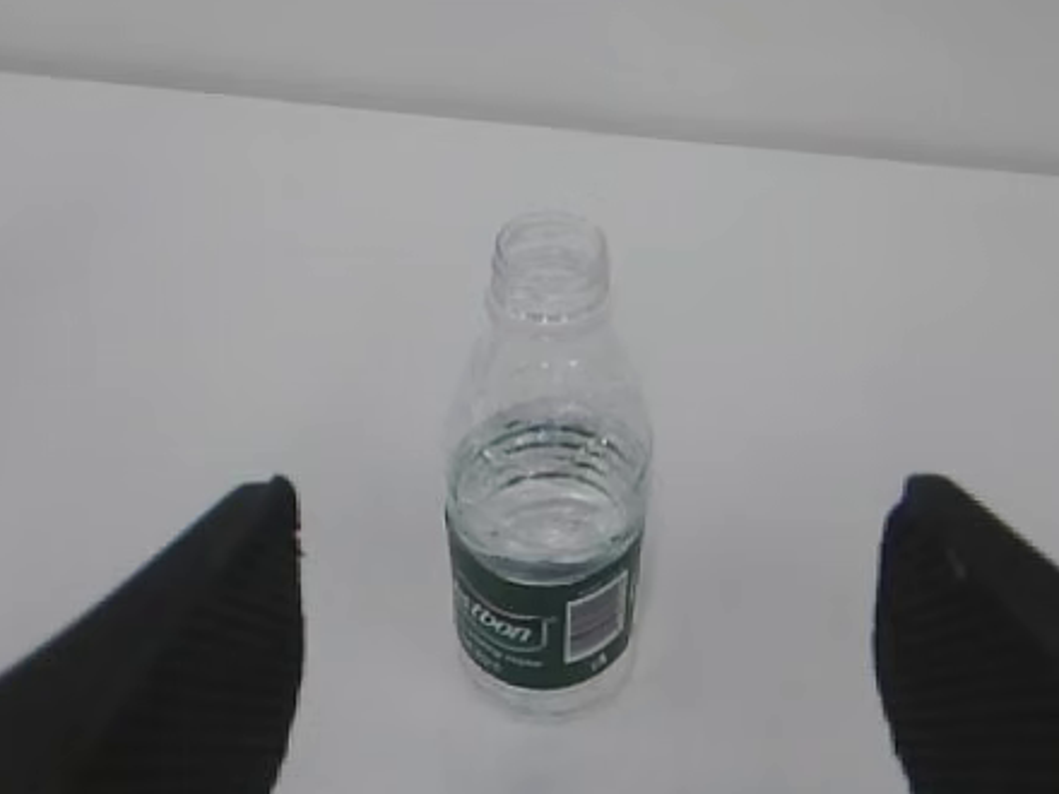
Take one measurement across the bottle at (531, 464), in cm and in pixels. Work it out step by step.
True span ~ 5.6 cm
Edge pixels: (447, 462), (647, 468)
Apparent span = sqrt((647 - 447)**2 + (468 - 462)**2) = 200 px
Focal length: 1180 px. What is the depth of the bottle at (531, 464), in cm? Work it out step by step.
Distance from the camera = focal length * true span / apparent span = 1180 * 5.6 / 200 = 33.0 cm
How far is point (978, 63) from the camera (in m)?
0.614
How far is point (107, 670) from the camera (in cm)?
8.2
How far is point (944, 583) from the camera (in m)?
0.100
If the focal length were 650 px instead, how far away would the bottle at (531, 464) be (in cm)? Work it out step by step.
Distance from the camera = focal length * true span / apparent span = 650 * 5.6 / 200 = 18.2 cm
